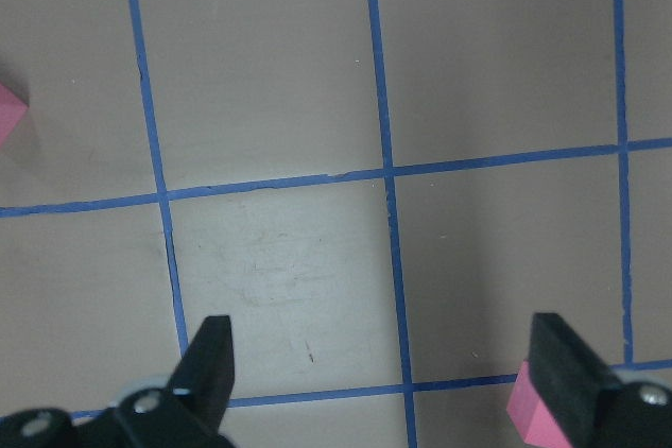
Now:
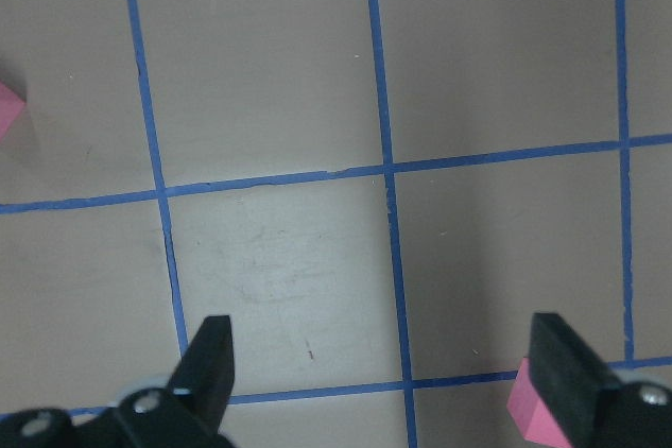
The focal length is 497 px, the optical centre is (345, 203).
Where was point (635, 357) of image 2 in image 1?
[634, 360]
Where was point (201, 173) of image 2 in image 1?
[202, 177]
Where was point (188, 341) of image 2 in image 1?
[188, 342]
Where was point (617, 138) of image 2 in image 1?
[616, 142]
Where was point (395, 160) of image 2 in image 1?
[395, 164]
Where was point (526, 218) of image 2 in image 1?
[525, 221]
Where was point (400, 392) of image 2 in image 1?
[400, 395]
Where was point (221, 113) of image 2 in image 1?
[222, 116]
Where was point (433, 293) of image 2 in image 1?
[433, 296]
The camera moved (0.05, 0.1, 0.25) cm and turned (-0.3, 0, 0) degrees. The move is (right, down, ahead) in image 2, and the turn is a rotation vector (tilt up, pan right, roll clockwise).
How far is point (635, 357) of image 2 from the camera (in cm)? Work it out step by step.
Match in image 1: (634, 360)
Lens distortion: small
Corrected for the turn = (634, 360) rotated by (0.3, 0, 0) degrees = (634, 357)
Shift in x = 634 - 635 = -1 px, too small to triangulate
Depth by eye ~ 53.5 cm
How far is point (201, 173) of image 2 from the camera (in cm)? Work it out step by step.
Match in image 1: (202, 177)
Lens distortion: small
Corrected for the turn = (202, 177) rotated by (0.3, 0, 0) degrees = (202, 174)
Shift in x = 202 - 201 = 1 px, too small to triangulate
Depth by eye ~ 51.9 cm
